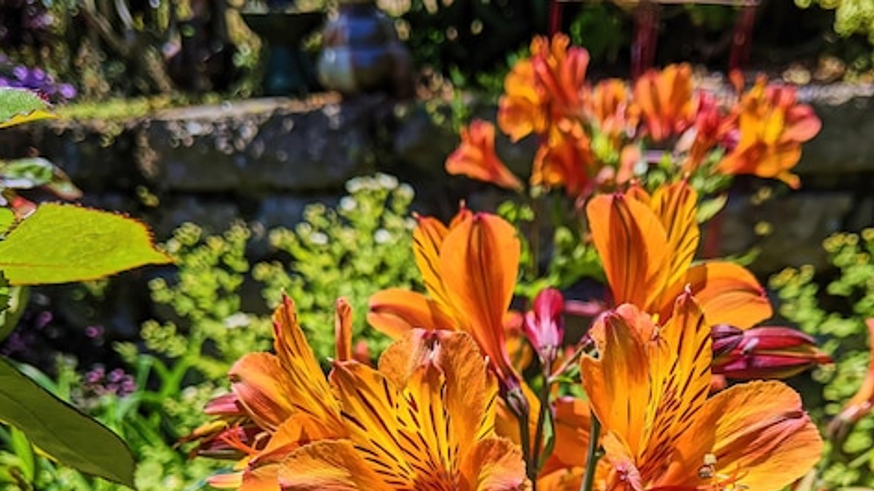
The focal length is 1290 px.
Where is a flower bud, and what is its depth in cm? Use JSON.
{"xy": [763, 352], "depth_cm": 44.4}
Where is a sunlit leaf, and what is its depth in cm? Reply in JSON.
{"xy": [71, 247], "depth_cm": 36.2}
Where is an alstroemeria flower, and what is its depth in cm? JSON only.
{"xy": [408, 467], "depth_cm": 39.8}
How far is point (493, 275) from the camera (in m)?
0.437
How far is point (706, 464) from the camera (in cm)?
39.9
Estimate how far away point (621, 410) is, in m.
0.398
